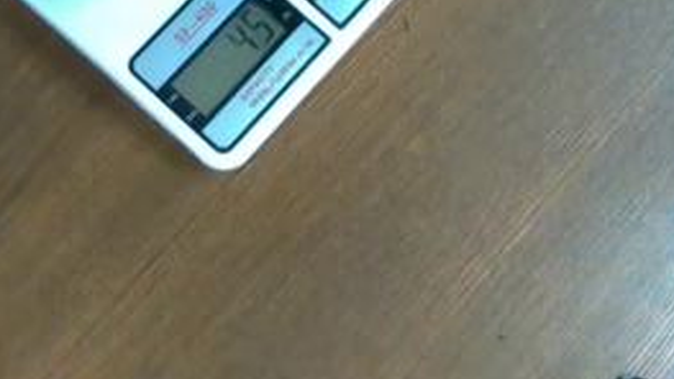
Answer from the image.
> So how far away from us is the white square scale located at (267, 32) in this picture, in meters? Answer in a sentence.
The white square scale located at (267, 32) appears at a camera distance of 0.346 m.
> From where this photo was taken, how far away is the spot at pixel (421, 352), in meters? Answer in a sentence.
Measured from the camera, the spot at pixel (421, 352) is 0.349 m away.
> In three-dimensional space, how far apart are the spot at pixel (308, 131) and the spot at pixel (618, 3), in meters? Answer in a sentence.
As the crow flies, the spot at pixel (308, 131) to the spot at pixel (618, 3) is 0.152 m.
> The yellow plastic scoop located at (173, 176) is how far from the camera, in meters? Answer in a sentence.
I can't find the yellow plastic scoop in this picture.
